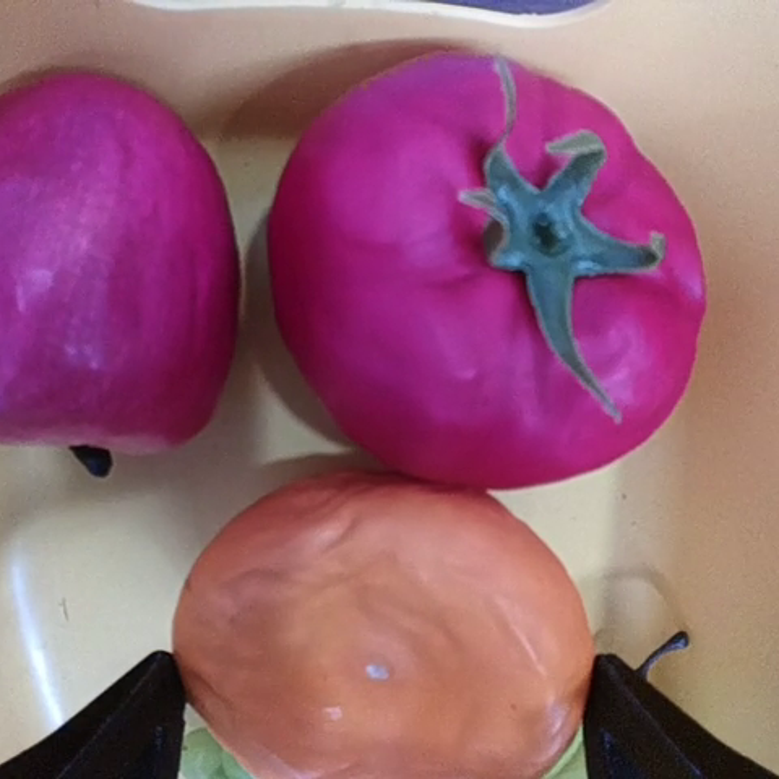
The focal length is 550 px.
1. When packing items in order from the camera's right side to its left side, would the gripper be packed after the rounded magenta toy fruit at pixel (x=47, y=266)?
no
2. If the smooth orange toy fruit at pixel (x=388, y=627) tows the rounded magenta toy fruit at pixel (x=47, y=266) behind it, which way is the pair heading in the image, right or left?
right
